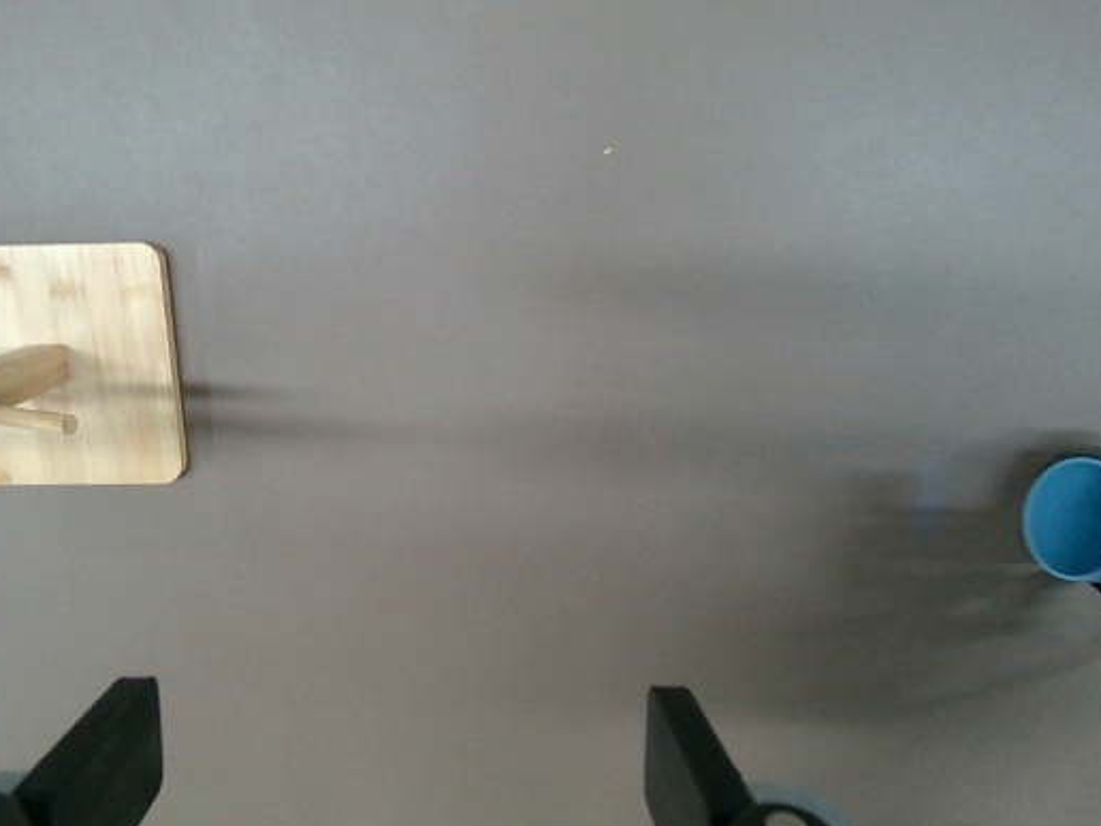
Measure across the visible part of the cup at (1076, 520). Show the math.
Actual span ≈ 7.8 cm
Opposite edges: (1076, 457), (1076, 581)
Apparent span = 581 − 457 = 124 px
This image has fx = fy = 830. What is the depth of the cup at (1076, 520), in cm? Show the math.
Depth = focal length × actual span ÷ apparent span = 830 × 7.8 ÷ 124 = 52.2 cm
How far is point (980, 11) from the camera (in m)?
0.48
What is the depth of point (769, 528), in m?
0.57
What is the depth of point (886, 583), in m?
0.58
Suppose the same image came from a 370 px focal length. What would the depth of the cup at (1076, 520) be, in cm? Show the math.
Depth = focal length × actual span ÷ apparent span = 370 × 7.8 ÷ 124 = 23.3 cm
